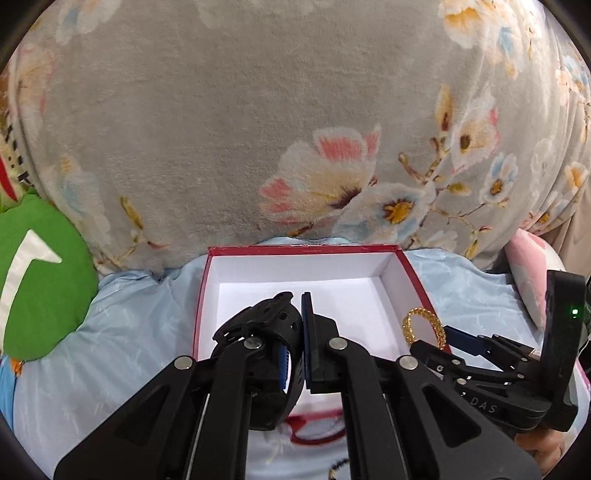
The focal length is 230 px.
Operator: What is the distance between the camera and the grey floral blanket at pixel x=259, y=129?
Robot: Looks like 25.8 cm.
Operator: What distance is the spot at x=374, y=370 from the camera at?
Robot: Depth: 6.2 cm.
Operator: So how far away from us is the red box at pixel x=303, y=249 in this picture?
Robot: Depth: 35.7 cm.
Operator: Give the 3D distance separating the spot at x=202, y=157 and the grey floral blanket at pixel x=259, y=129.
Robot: Close to 8.4 cm.
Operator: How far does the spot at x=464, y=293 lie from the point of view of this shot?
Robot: It's roughly 42.7 cm from the lens.
